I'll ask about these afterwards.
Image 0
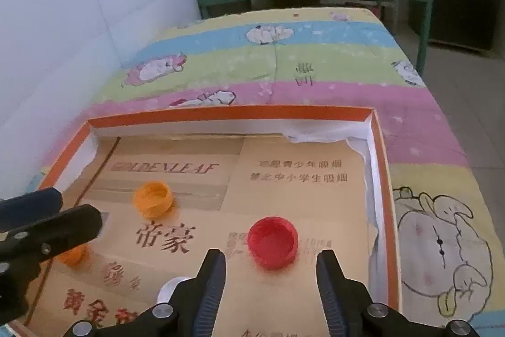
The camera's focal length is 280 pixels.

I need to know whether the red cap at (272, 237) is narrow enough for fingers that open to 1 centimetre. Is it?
No.
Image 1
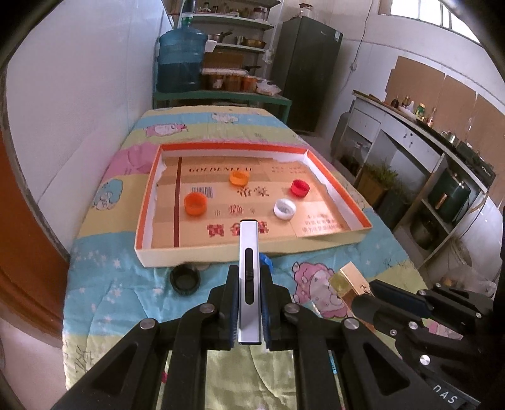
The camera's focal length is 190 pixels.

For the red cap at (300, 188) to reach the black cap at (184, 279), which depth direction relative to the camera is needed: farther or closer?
Closer.
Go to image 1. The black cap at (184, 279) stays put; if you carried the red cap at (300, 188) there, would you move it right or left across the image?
Left.
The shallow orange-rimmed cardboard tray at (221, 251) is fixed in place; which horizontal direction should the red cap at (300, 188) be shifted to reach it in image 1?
Left.
